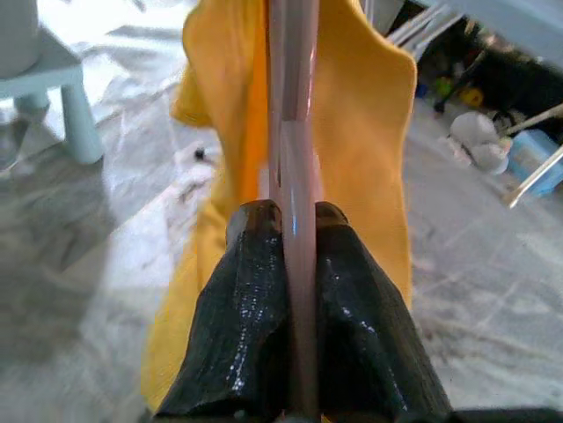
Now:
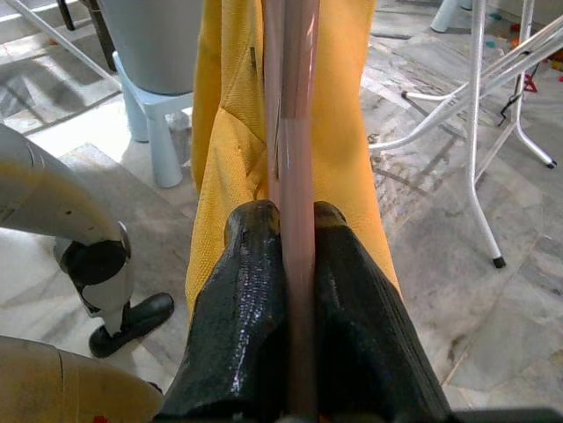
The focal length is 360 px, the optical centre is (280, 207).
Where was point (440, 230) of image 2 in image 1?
hidden
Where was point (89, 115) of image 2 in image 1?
out of view
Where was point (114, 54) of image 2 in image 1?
out of view
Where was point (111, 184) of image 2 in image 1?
out of view
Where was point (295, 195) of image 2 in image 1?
moved
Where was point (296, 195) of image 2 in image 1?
moved
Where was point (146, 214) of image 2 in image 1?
out of view
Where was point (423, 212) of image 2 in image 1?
hidden
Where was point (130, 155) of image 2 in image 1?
out of view
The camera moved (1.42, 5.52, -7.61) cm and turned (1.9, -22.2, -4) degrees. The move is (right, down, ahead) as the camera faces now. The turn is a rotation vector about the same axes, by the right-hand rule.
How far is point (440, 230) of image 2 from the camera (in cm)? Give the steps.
Match in image 1: hidden, so can't triangulate
Depth ≈ 104.3 cm
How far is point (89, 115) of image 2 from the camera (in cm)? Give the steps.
Match in image 1: out of view, so can't triangulate
Depth ≈ 121.9 cm
